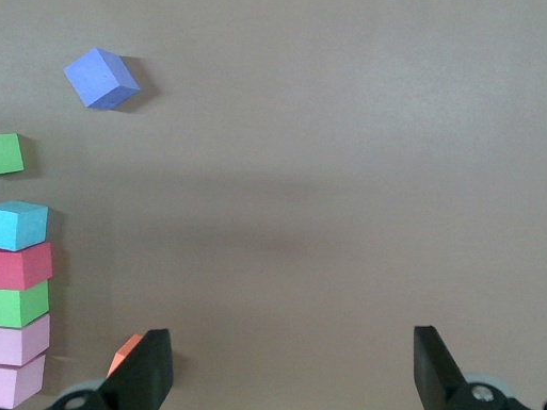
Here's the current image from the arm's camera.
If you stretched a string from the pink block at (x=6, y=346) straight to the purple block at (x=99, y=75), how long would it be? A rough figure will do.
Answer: 18 inches
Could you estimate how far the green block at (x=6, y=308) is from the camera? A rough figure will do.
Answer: 25 inches
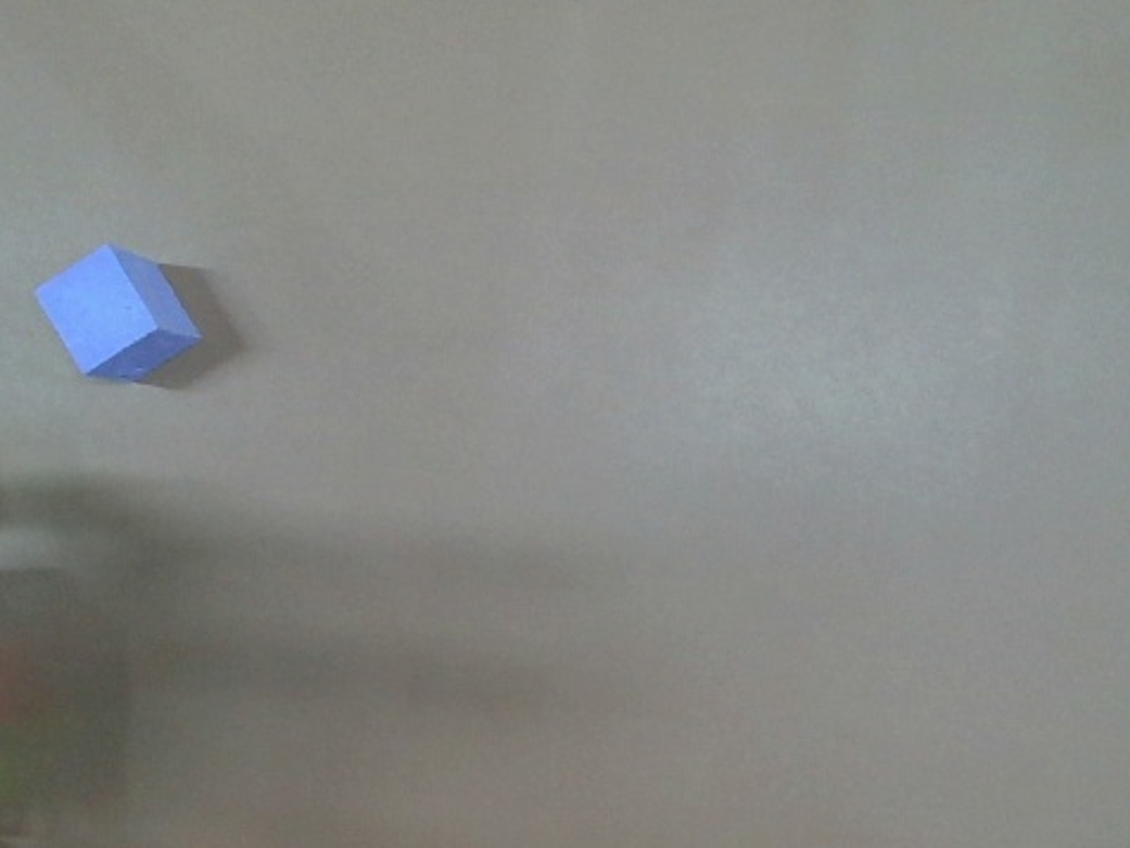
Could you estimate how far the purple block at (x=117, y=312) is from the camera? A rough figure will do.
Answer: 23 inches
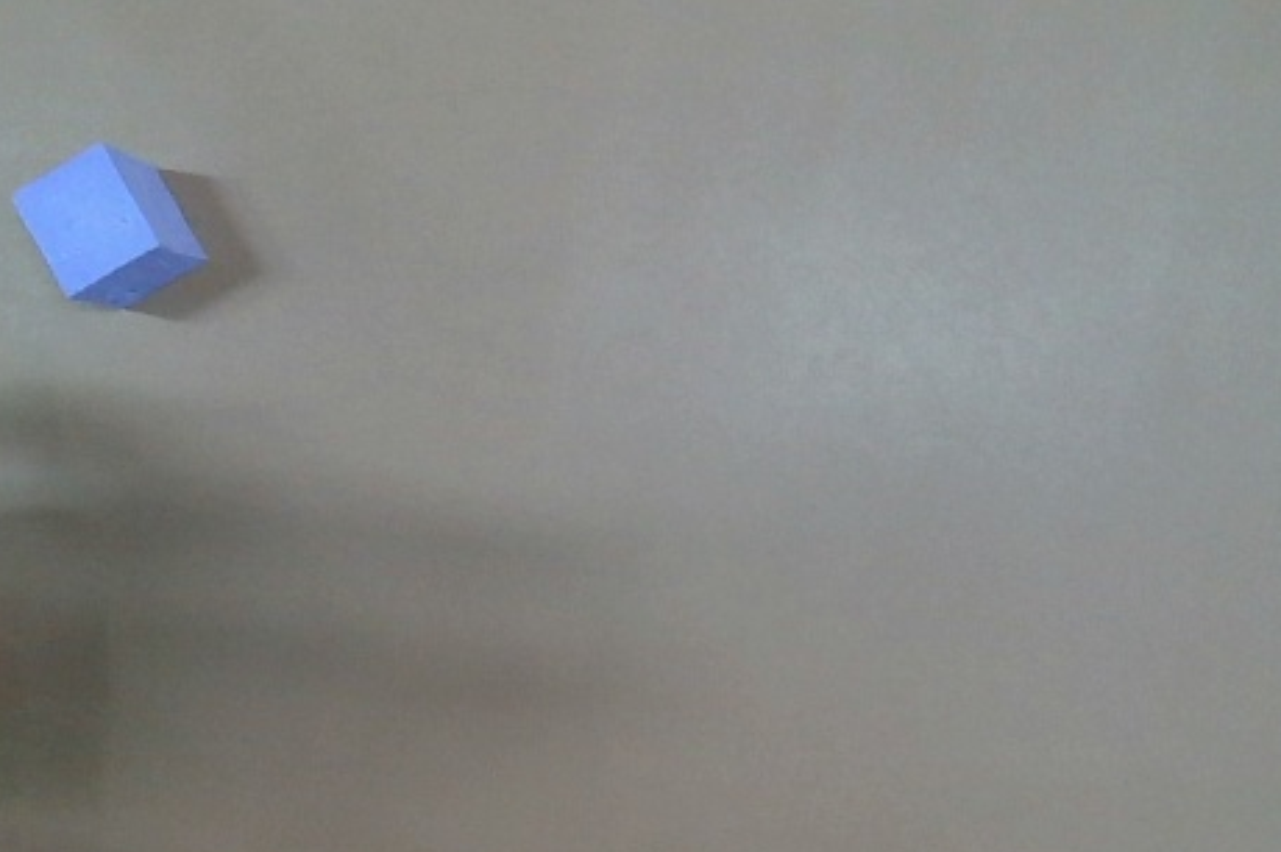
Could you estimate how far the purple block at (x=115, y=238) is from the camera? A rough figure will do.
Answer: 22 inches
